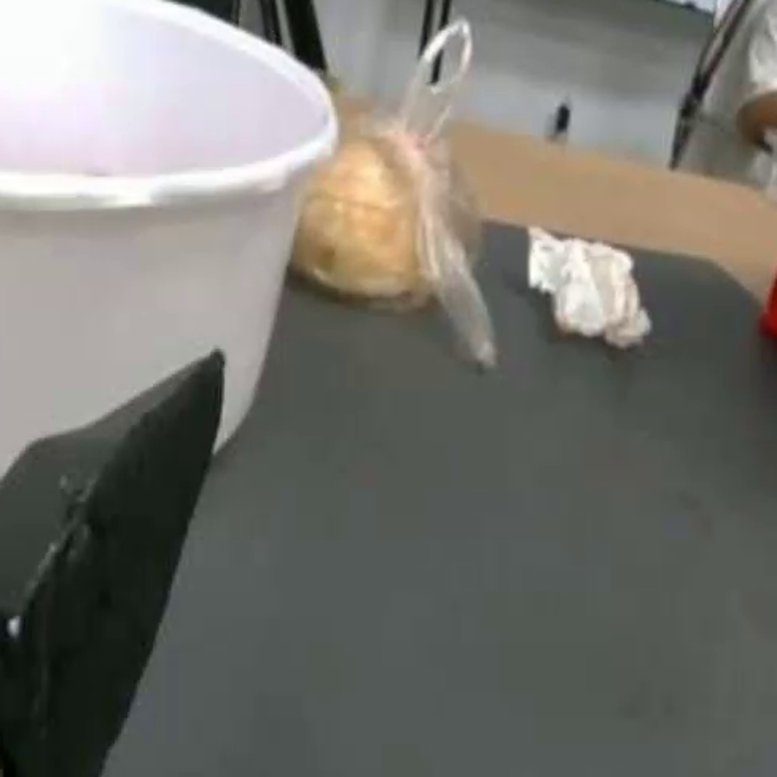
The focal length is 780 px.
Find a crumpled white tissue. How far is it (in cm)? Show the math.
Location: (589, 285)
Endpoints: (528, 276), (641, 302)
Apparent size = sqrt((641 - 528)^2 + (302 - 276)^2) = 116 px
Real size: about 6.5 cm
Depth = focal length * real size / apparent size = 780 * 6.5 / 116 = 43.7 cm
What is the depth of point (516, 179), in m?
0.66
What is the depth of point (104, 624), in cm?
9.0
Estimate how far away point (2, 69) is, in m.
0.33
